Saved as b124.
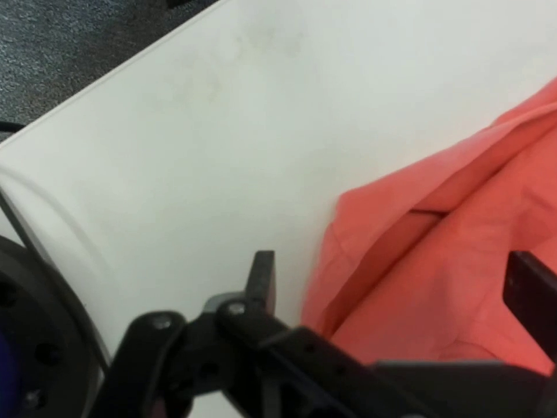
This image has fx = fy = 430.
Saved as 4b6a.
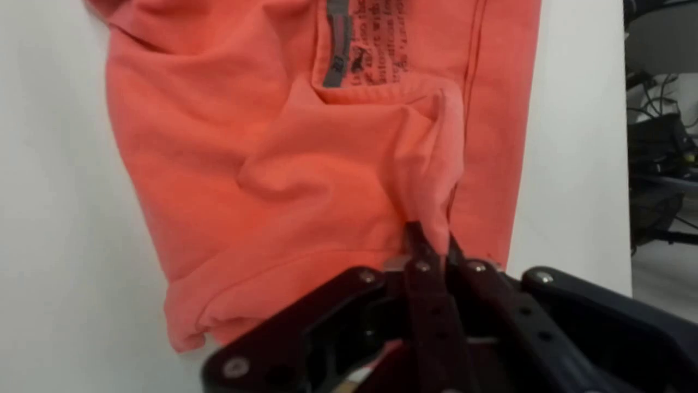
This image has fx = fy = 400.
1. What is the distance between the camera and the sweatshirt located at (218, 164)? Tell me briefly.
22.7 centimetres.
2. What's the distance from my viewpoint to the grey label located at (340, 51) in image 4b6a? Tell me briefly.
Somewhere near 24.0 centimetres.
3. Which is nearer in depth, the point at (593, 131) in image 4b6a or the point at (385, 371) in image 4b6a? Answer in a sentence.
The closer one is the point at (385, 371) in image 4b6a.
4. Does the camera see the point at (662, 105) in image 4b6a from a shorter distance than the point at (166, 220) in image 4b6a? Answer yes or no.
No
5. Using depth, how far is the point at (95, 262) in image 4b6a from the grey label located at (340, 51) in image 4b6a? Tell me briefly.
Roughly 18.6 centimetres.
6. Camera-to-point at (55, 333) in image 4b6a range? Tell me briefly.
Estimated at 22.7 centimetres.
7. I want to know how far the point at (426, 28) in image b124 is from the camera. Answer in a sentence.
It's 21.1 centimetres away.
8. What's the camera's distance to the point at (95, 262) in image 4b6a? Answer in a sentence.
The depth is 22.6 centimetres.
